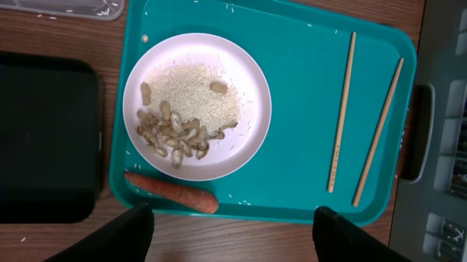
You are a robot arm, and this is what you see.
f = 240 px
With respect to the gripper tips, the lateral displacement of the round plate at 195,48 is 0.05 m to the left.
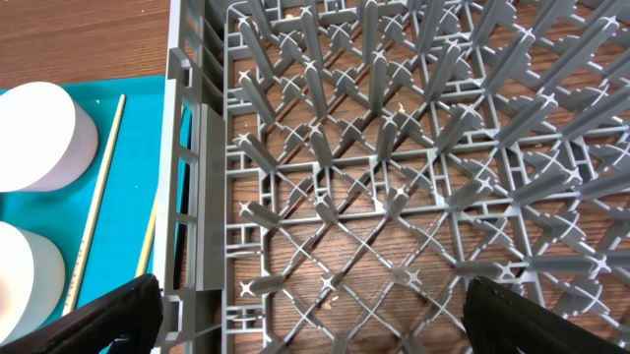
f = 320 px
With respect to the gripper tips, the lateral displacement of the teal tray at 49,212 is 0.29 m to the left.
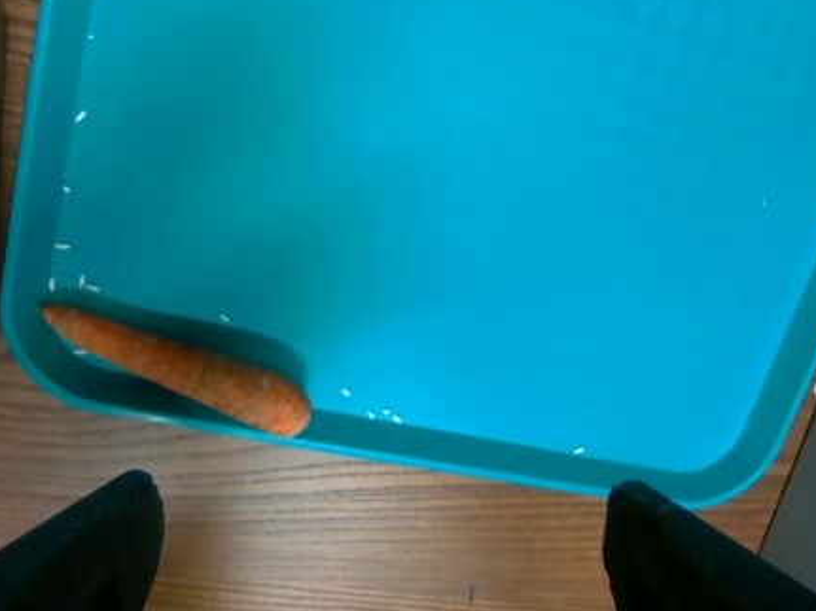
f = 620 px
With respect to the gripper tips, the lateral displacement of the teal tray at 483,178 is 0.05 m to the right.
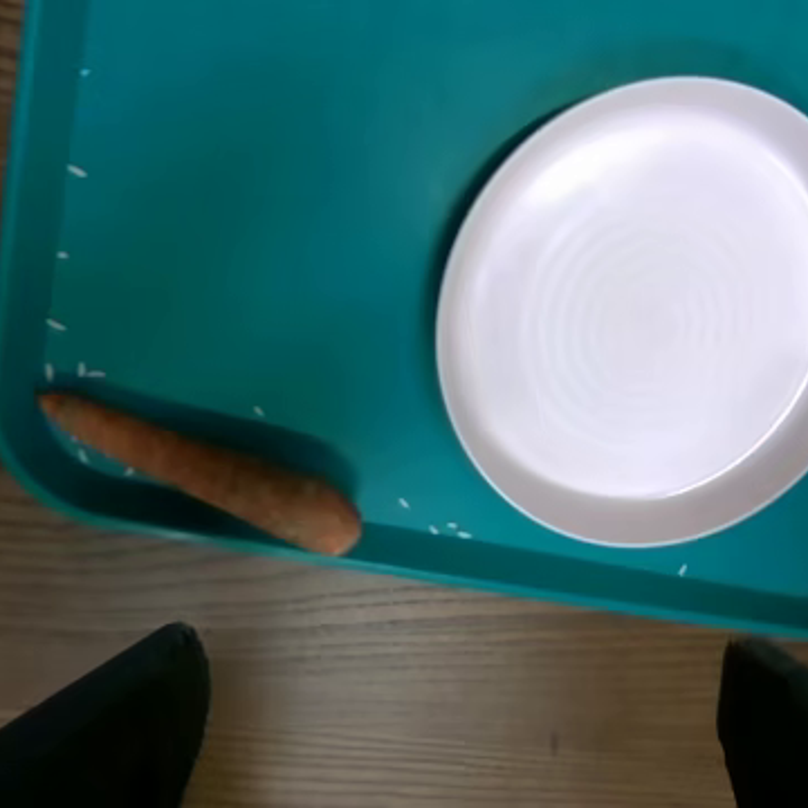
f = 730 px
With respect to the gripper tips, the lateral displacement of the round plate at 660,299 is 0.08 m to the right.
